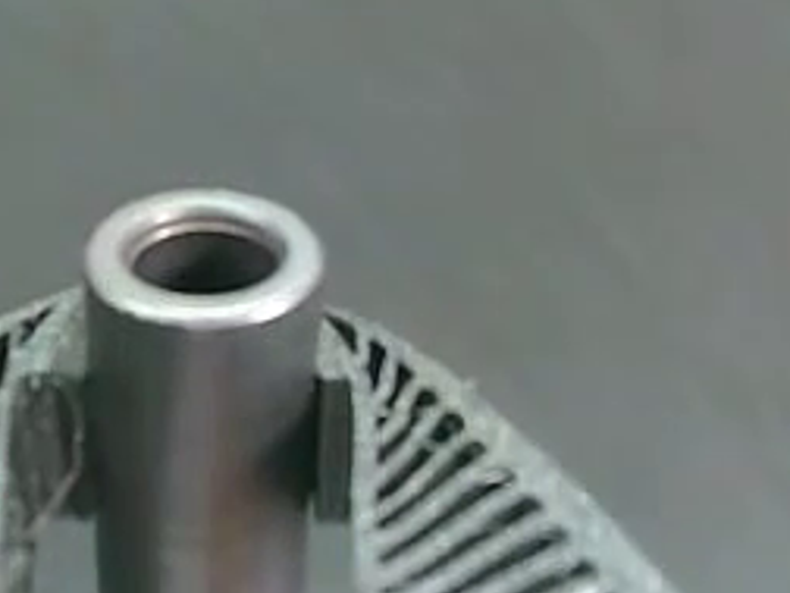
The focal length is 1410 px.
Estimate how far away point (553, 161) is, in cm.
26.4
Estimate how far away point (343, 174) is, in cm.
24.8
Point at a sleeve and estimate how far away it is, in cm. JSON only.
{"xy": [199, 334], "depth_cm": 11.3}
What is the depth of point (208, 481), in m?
0.121
